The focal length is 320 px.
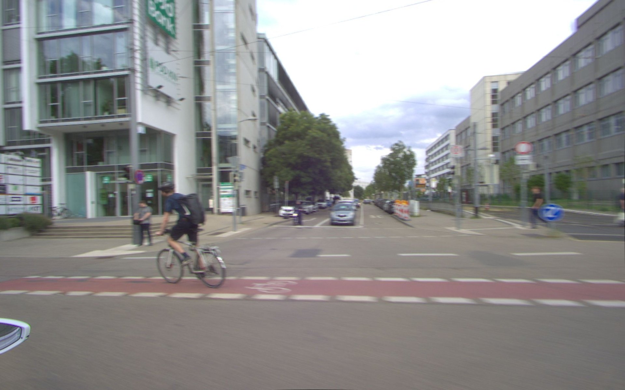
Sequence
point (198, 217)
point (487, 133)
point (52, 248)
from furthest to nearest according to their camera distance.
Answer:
1. point (487, 133)
2. point (52, 248)
3. point (198, 217)

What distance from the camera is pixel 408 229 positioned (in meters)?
17.0

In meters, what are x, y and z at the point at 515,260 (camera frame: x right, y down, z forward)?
(4.94, 1.39, 7.78)

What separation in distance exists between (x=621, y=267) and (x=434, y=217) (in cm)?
1880

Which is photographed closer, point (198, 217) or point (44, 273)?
point (198, 217)

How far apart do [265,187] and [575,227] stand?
30.4m

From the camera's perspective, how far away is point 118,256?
35.8 ft

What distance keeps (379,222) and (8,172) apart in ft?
72.3

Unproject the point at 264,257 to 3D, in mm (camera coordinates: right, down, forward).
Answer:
(-1430, 1593, 9356)

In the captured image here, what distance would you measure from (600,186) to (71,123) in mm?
53769

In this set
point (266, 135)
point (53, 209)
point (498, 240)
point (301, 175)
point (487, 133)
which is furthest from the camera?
point (487, 133)

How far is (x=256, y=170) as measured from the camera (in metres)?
31.8

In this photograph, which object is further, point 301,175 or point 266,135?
point 266,135

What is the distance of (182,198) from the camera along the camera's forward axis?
5778 millimetres

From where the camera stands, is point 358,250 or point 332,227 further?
point 332,227

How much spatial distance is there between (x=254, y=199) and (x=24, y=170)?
16.5 meters

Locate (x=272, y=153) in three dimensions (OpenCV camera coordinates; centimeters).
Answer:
(-392, -441, 3114)

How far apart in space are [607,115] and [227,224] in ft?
143

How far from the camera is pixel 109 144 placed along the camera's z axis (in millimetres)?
25702

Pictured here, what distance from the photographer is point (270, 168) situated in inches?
1213

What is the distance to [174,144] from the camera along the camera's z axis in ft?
86.0

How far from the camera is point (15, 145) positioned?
26793 millimetres

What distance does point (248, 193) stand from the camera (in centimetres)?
2905
